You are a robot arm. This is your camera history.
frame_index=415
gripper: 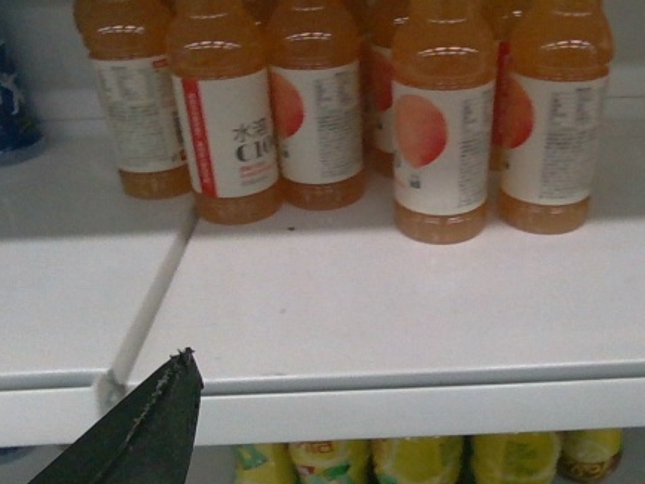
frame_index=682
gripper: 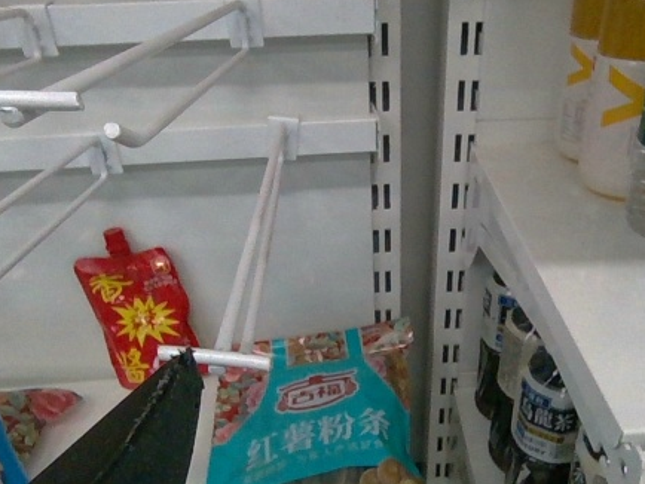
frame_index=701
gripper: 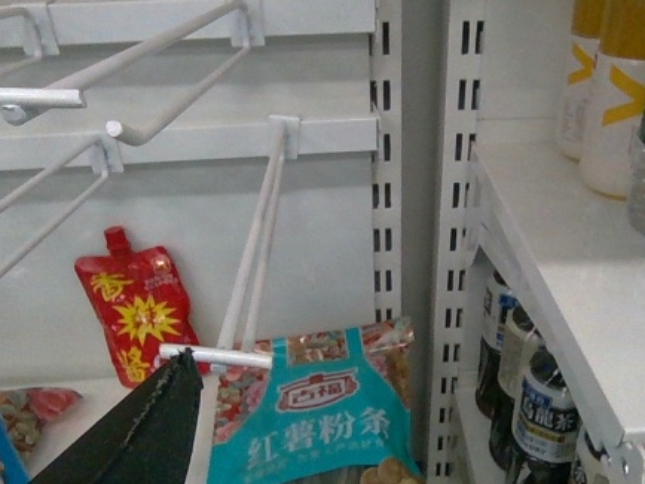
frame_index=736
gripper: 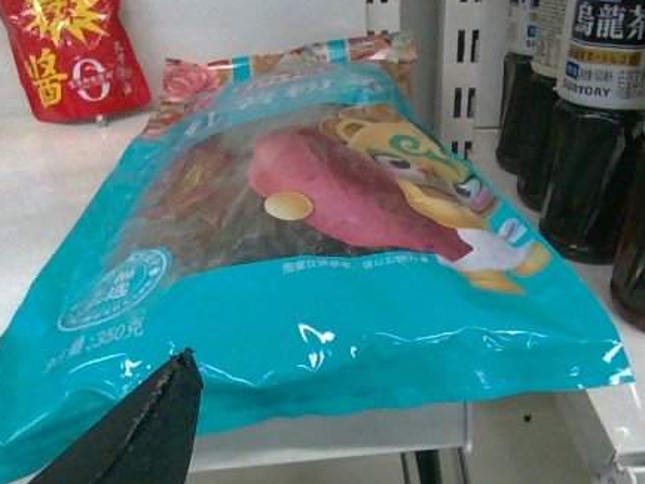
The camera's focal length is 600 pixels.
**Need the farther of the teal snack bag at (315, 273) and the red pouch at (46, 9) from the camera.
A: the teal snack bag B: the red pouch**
B

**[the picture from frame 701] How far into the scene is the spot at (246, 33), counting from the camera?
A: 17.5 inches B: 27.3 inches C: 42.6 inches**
A

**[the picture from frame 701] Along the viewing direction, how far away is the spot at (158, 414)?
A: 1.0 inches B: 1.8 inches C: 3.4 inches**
C

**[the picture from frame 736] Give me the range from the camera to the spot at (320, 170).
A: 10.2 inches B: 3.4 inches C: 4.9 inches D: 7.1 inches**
A

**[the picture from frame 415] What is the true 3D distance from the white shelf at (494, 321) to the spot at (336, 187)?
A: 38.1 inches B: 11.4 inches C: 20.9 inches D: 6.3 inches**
D

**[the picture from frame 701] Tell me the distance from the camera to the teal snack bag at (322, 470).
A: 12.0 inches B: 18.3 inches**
B

